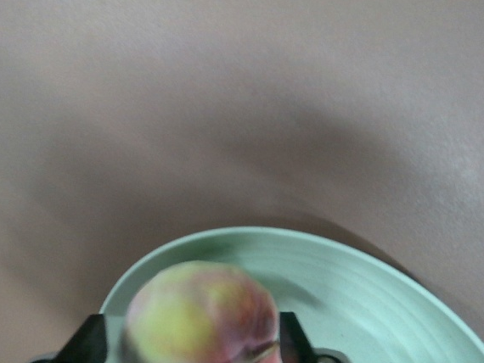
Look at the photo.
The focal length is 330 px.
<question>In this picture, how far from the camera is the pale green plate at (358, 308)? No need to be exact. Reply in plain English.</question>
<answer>From the lens, the pale green plate at (358, 308) is about 16 cm away.</answer>
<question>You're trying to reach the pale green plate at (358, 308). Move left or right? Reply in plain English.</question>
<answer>Relative to the end effector, the pale green plate at (358, 308) falls on the right.</answer>
